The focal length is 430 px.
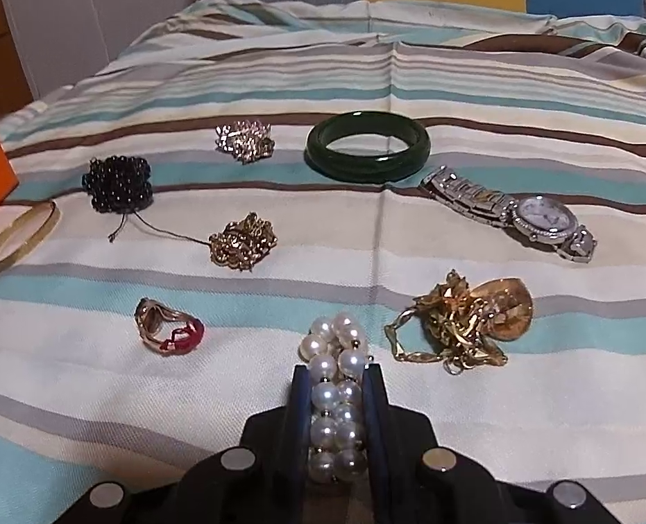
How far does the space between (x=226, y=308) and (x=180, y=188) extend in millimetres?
103

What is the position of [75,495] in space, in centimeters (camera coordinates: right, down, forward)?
(-7.7, 7.1, 10.1)

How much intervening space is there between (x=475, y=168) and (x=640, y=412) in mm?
156

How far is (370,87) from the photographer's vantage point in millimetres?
318

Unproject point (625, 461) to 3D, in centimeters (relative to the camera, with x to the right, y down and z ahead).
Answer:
(9.1, 5.9, 9.4)

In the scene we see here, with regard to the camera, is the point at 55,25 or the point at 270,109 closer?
the point at 270,109

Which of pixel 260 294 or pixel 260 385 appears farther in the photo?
pixel 260 294

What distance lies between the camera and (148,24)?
117.2 centimetres

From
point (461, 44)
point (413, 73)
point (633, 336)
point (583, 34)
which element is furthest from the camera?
point (583, 34)

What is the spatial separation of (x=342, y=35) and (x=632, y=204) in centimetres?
46.1

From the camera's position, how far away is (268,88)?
1.106ft

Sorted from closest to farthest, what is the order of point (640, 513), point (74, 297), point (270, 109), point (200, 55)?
point (640, 513), point (74, 297), point (270, 109), point (200, 55)

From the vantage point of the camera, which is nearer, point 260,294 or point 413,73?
point 260,294

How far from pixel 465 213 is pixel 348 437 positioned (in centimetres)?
13.0

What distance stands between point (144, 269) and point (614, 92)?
0.403 m

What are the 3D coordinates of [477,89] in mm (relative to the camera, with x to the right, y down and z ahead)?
(124, -141, 310)

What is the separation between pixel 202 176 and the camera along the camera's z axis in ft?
0.791

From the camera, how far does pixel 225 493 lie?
6.3cm

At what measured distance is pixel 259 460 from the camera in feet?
0.239

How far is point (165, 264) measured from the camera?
179 millimetres

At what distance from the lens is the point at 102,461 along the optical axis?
11.1cm

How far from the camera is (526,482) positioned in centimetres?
9.7

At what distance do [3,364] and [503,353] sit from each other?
0.198m
